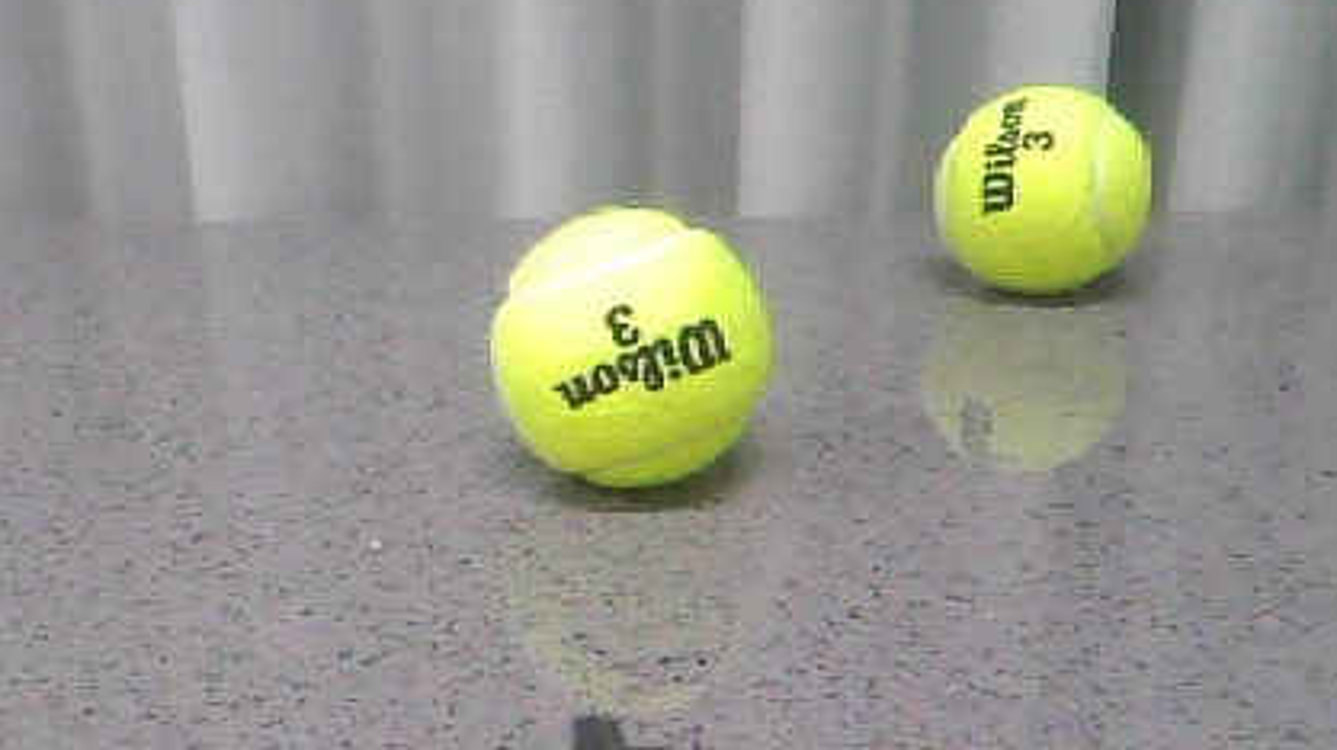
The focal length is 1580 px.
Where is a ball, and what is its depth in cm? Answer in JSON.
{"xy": [1043, 193], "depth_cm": 49.1}
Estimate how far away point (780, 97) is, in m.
0.630
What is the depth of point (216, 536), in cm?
36.7
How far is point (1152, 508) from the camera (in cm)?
37.1
